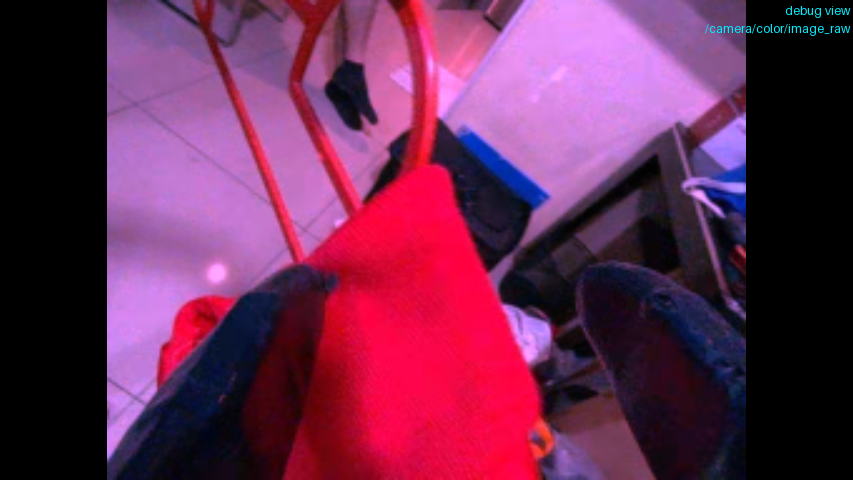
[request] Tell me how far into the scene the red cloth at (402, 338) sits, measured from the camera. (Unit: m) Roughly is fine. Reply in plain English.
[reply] The depth is 0.10 metres.
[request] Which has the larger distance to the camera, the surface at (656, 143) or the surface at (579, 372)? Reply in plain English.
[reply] The surface at (656, 143) is more distant.
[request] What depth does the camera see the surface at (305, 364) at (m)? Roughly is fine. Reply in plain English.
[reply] Roughly 0.08 metres from the viewpoint.
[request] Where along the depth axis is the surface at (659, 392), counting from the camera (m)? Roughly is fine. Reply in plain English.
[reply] Looks like 0.07 metres.
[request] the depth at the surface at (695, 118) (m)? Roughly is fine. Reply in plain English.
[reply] It's about 1.14 metres away.
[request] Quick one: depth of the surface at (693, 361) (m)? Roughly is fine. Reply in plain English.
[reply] Roughly 0.07 metres from the viewpoint.
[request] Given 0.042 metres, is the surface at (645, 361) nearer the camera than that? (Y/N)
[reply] N
